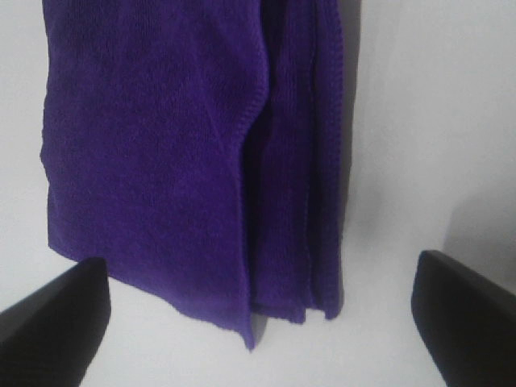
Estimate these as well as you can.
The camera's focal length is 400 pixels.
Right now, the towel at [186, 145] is 8.1 centimetres from the gripper tips.
